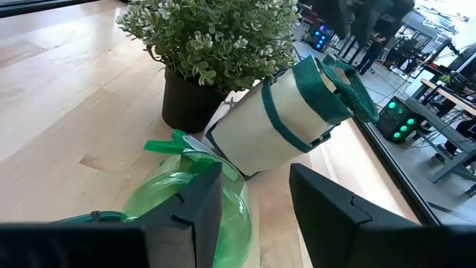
Camera view: the bag located at x=286, y=122 left or right of the gripper? Reply in plain English. Answer: Relative to the end effector, the bag located at x=286, y=122 falls on the right.
Report the distance the bag located at x=286, y=122 lies ahead of the fingertips along the gripper's heading. I need it in cm. Reply in plain English. Answer: Moving straight along its axis, the tool tip reaches the level of the bag located at x=286, y=122 after 9.8 cm.
